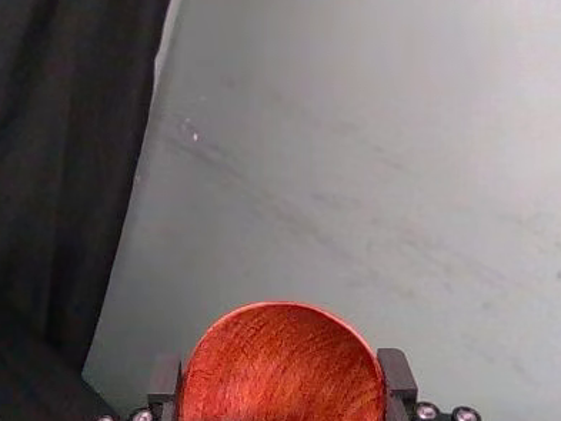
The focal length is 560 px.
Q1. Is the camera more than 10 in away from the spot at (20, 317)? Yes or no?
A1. Yes

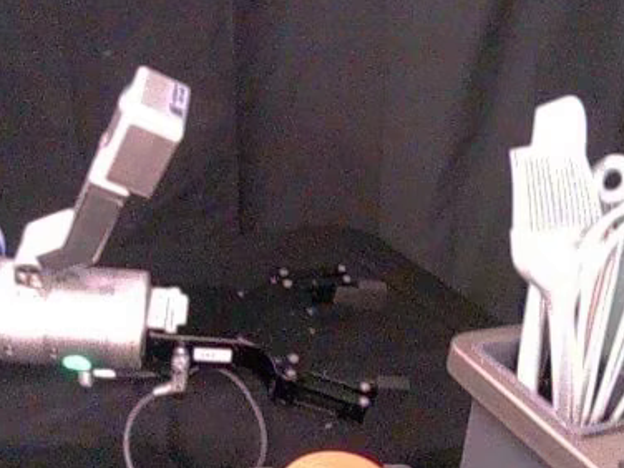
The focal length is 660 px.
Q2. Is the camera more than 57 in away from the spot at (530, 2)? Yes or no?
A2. No

